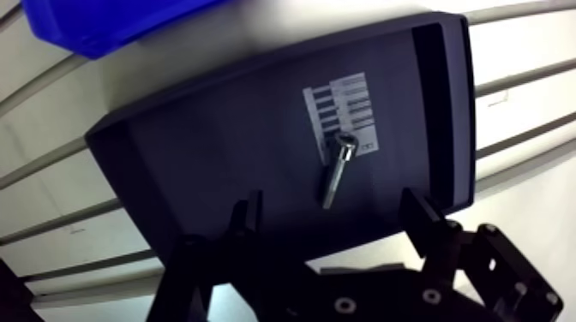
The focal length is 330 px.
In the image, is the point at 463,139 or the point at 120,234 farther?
the point at 120,234

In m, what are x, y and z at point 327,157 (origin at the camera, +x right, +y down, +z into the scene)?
(0.031, -0.004, 0.196)

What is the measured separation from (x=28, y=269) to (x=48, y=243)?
0.06 metres

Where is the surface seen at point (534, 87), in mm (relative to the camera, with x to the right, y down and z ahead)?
(194, -58, 185)

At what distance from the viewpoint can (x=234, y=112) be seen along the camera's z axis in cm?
18.0

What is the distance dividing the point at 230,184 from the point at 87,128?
3.93 inches

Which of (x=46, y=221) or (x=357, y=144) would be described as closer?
(x=357, y=144)

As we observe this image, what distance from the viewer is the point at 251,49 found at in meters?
0.17

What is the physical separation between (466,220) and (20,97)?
342mm

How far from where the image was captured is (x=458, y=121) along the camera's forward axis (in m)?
0.17

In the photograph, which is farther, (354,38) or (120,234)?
(120,234)

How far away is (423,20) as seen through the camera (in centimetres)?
14.0

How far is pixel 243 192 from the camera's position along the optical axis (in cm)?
20.4

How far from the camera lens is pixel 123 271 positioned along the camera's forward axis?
0.803 ft

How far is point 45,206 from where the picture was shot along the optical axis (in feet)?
0.69

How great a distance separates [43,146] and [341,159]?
0.650ft

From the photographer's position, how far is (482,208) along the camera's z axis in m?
0.22
